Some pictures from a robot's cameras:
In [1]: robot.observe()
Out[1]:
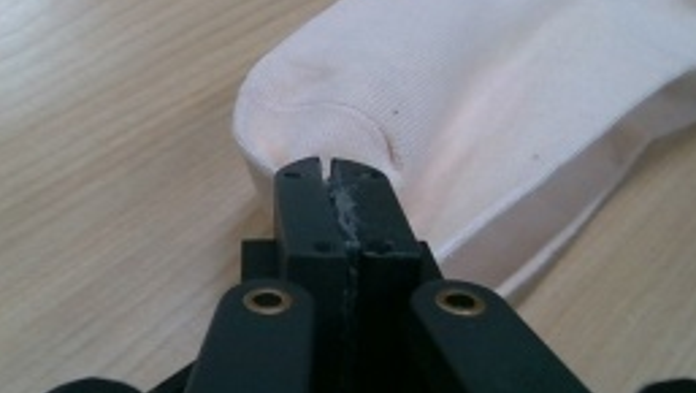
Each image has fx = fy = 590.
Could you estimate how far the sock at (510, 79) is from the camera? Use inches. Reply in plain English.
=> Relative to the camera, the sock at (510, 79) sits at a depth of 6.4 inches.
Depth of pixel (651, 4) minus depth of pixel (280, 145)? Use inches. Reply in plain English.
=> The offset in depth of pixel (651, 4) relative to pixel (280, 145) is 2.9 inches.
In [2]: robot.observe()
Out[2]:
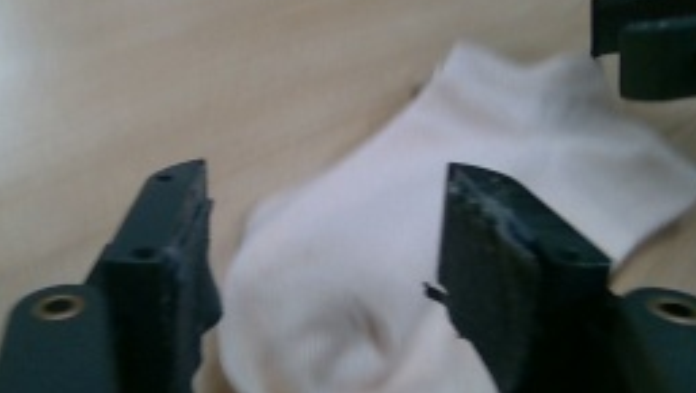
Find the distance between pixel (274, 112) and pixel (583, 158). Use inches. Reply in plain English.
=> A straight line from pixel (274, 112) to pixel (583, 158) would be 3.9 inches long.
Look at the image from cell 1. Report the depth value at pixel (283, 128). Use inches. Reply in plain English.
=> The estimated depth of pixel (283, 128) from the camera is 4.7 inches.
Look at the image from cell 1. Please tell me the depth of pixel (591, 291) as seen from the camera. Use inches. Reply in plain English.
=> From where the picture was taken, pixel (591, 291) is about 6.5 inches away.
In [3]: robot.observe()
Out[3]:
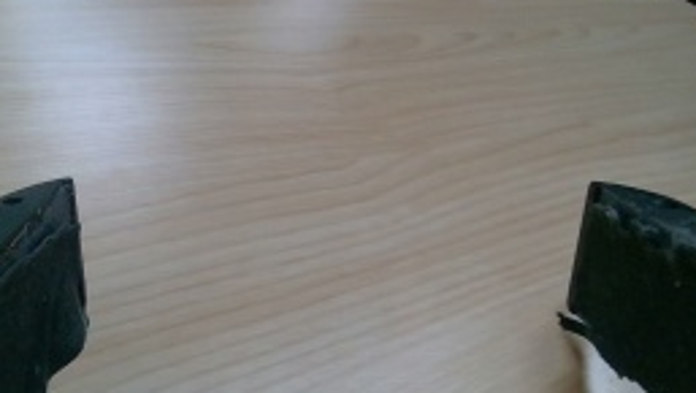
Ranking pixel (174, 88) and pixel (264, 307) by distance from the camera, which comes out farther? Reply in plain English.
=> From the camera's viewpoint, the farther of pixel (174, 88) and pixel (264, 307) is pixel (174, 88).
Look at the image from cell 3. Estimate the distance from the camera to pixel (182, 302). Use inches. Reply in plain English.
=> Measured from the camera, pixel (182, 302) is 6.4 inches away.
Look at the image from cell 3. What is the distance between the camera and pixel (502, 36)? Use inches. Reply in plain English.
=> Pixel (502, 36) sits 15.6 inches from the camera.
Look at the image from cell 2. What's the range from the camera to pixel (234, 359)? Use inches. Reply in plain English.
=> Measured from the camera, pixel (234, 359) is 4.3 inches away.
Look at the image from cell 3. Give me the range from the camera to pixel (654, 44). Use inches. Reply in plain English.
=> The estimated depth of pixel (654, 44) from the camera is 18.7 inches.
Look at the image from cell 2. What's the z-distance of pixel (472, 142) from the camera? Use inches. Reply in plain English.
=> From where the picture was taken, pixel (472, 142) is about 7.6 inches away.
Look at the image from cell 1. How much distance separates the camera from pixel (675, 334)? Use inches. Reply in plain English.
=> Pixel (675, 334) is at a depth of 6.4 inches.
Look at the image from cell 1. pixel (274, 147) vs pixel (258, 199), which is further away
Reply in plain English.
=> Of pixel (274, 147) and pixel (258, 199), the one farther from the camera is pixel (258, 199).
